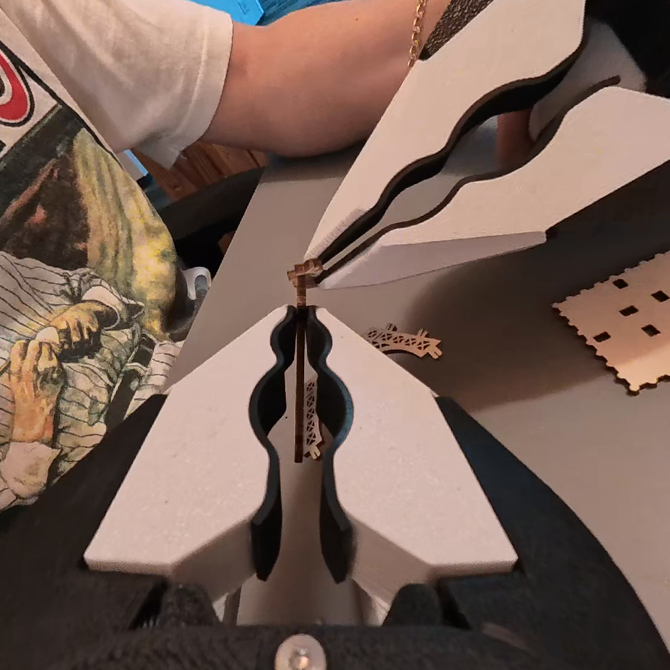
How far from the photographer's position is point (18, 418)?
26.4 cm

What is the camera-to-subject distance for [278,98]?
0.338 metres

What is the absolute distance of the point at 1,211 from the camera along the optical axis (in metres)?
0.272

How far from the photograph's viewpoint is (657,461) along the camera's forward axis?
139 mm

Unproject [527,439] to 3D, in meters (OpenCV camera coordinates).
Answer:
(0.065, 0.037, 0.159)

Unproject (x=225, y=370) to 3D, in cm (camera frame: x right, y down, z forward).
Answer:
(-2.6, 0.9, 10.0)

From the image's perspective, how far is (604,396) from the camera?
0.157 meters

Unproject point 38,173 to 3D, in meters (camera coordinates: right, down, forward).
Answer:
(-0.202, -0.108, 0.293)

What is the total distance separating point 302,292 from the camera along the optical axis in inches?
5.74

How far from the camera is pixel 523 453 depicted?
0.157 meters

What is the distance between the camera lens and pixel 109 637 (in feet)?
0.170

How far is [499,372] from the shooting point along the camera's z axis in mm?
180
